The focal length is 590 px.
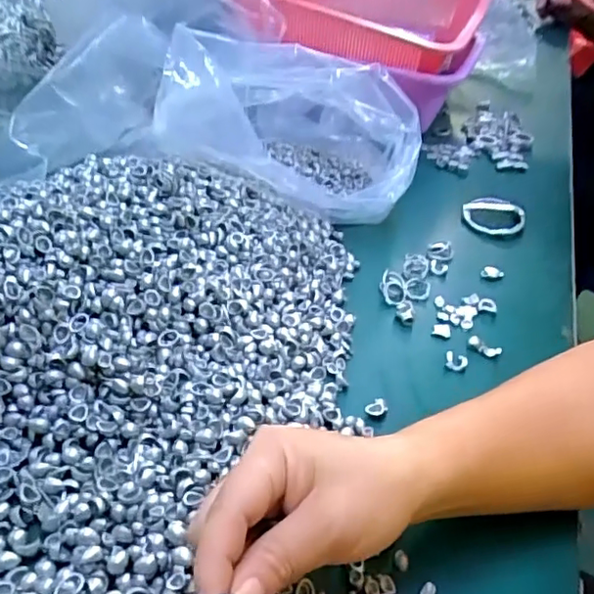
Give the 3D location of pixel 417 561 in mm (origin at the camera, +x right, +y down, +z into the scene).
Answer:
(64, 141, 303)

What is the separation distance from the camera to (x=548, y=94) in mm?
833

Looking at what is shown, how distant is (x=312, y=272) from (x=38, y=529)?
271 mm

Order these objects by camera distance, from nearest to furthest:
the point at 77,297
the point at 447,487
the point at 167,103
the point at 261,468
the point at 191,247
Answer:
1. the point at 261,468
2. the point at 447,487
3. the point at 77,297
4. the point at 191,247
5. the point at 167,103

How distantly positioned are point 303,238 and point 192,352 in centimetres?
15.9

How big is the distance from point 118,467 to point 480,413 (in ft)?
0.657

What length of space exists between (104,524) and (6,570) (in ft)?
0.160

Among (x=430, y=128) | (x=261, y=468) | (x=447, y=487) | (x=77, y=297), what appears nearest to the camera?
(x=261, y=468)

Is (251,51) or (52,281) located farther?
(251,51)

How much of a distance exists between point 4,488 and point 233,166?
319mm

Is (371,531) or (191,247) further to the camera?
(191,247)

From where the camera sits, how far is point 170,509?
0.304 meters

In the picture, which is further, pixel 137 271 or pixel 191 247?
pixel 191 247

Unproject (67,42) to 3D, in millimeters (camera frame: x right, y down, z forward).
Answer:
(-275, -301, 738)

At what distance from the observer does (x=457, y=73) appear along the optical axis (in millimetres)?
672

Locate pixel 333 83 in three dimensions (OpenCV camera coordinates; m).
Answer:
(0.034, -0.195, 0.566)

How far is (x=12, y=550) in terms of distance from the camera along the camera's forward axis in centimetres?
28.5

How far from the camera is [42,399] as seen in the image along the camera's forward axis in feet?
1.160

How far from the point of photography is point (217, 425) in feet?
1.155

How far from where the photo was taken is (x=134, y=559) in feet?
0.939

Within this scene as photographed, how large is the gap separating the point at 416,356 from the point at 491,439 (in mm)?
147

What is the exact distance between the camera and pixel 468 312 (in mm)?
469

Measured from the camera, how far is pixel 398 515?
9.89 inches
